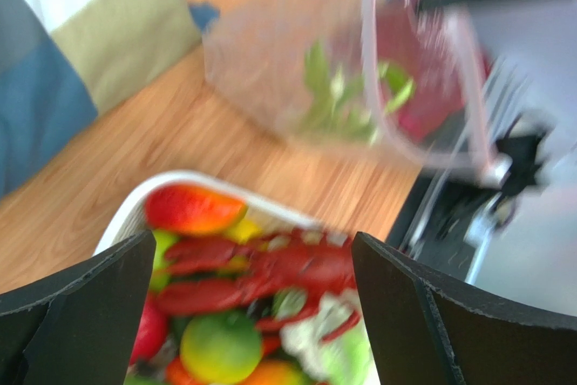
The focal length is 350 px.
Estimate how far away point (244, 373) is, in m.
0.316
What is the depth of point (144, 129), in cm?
49.2
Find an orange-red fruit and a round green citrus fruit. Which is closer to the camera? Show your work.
Orange-red fruit: at (189, 211), depth ≈ 37.8 cm
Round green citrus fruit: at (222, 339), depth ≈ 31.0 cm
Compare the depths: 31.0 < 37.8
Answer: round green citrus fruit
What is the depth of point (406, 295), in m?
0.096
